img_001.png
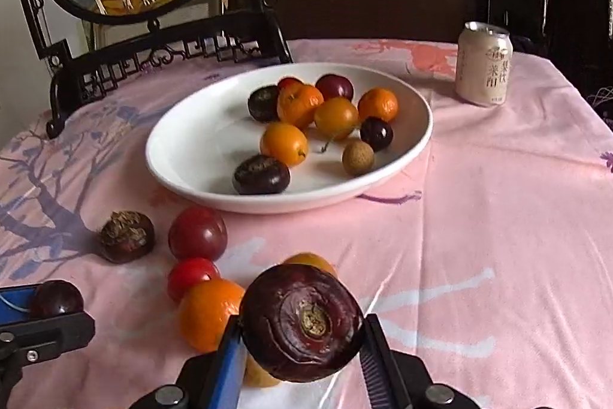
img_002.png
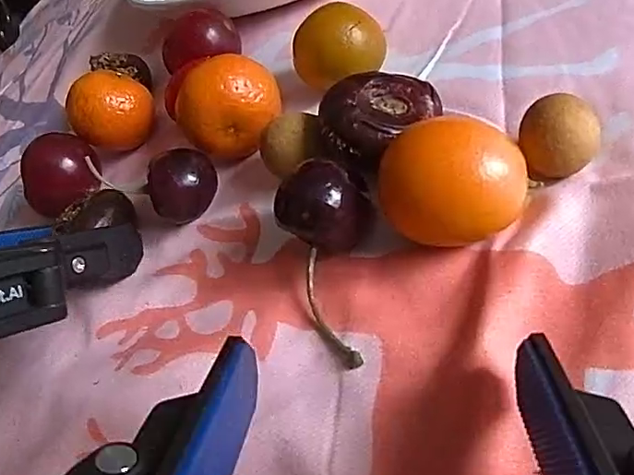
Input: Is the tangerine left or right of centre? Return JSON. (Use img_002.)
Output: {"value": "right"}
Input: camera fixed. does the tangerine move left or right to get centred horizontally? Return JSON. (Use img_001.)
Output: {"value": "right"}
